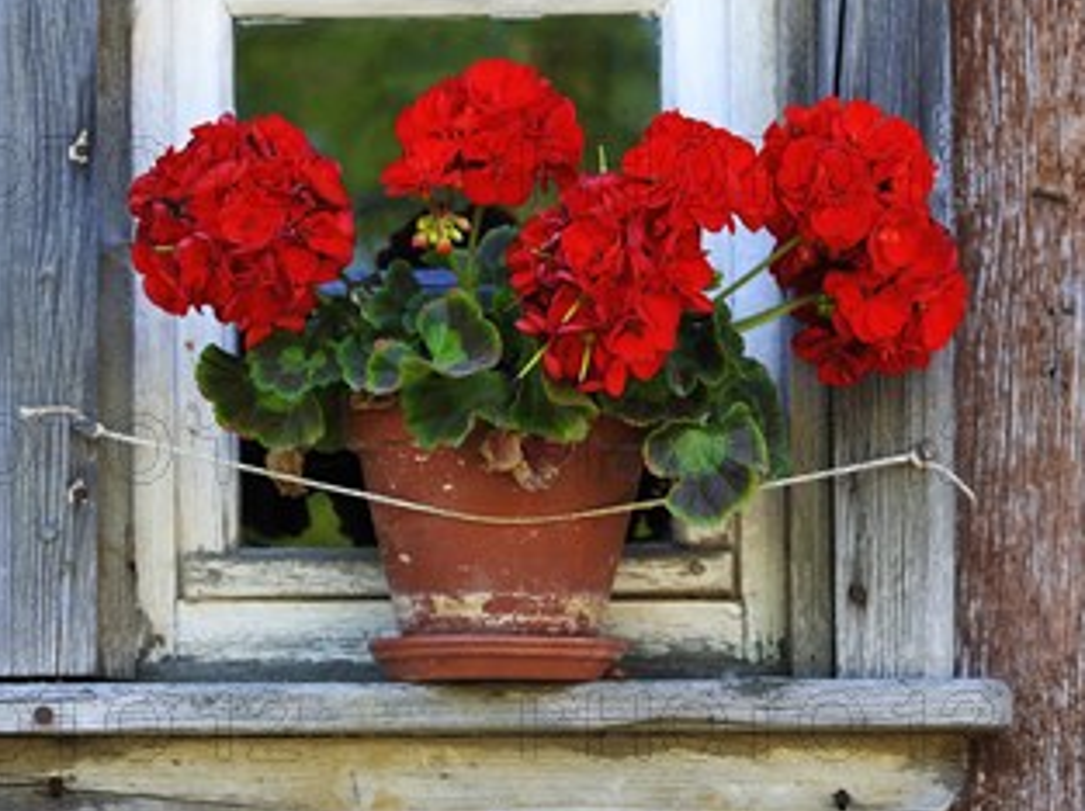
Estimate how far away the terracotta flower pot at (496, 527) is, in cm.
343.2
